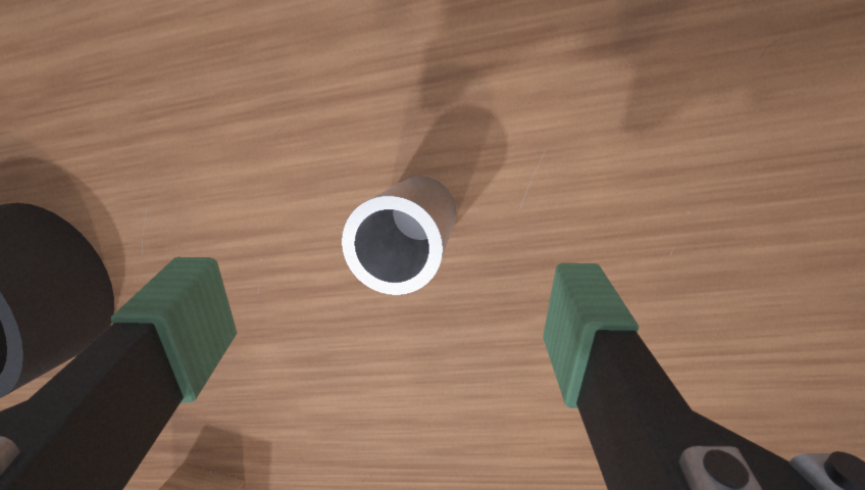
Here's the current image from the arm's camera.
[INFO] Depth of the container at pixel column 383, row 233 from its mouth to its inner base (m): 0.051 metres
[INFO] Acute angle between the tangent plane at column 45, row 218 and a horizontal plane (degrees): 90°
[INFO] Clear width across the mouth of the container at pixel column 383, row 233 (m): 0.026 metres
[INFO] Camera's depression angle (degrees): 71°
